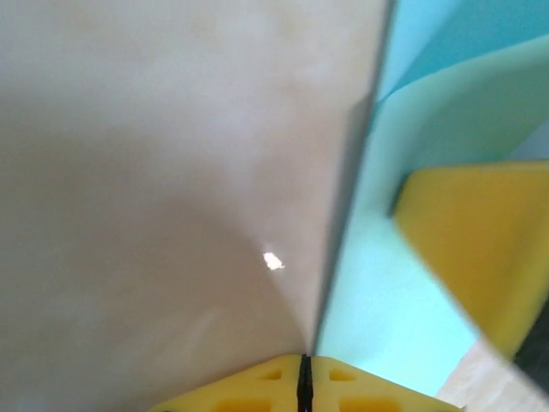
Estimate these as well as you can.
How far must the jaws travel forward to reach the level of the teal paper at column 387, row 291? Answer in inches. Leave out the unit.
0.7
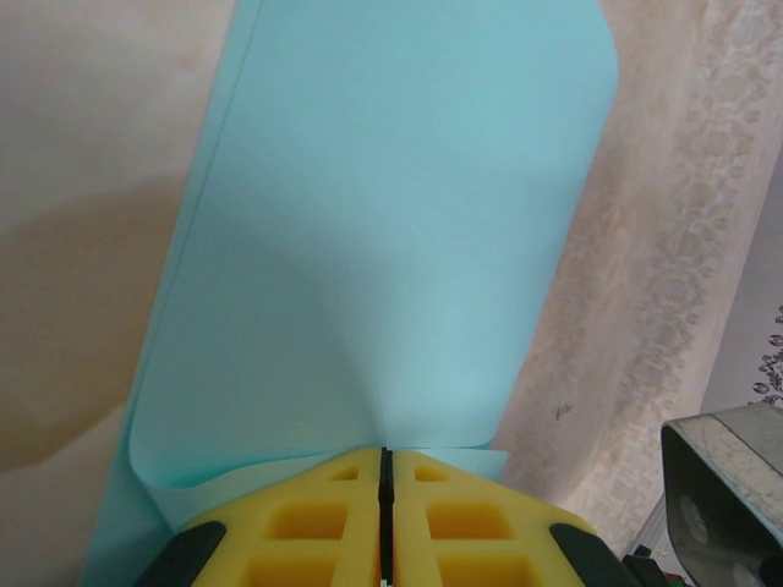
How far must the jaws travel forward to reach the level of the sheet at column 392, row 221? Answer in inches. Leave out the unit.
0.4
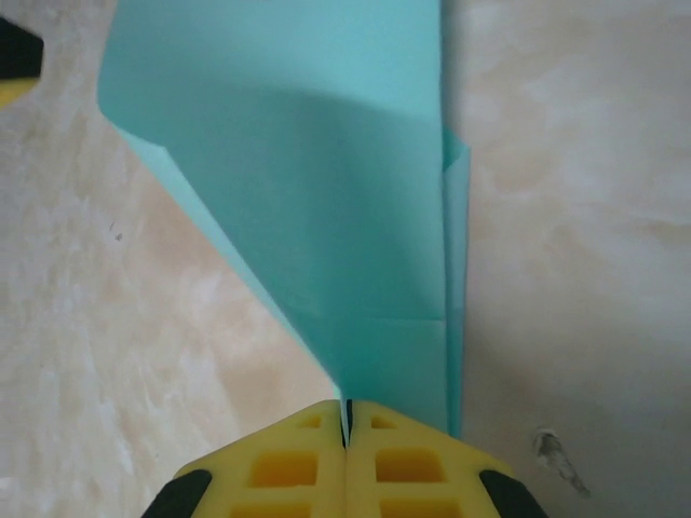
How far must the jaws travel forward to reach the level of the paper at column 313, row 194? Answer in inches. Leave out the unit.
1.7
